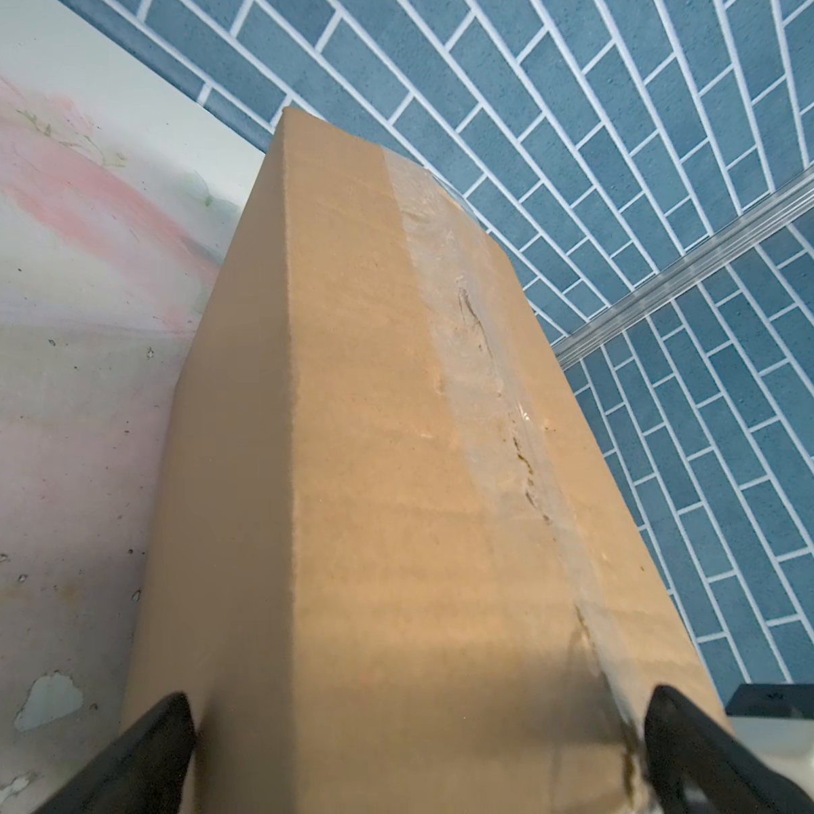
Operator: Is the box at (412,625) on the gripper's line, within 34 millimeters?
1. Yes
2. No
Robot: 1. Yes
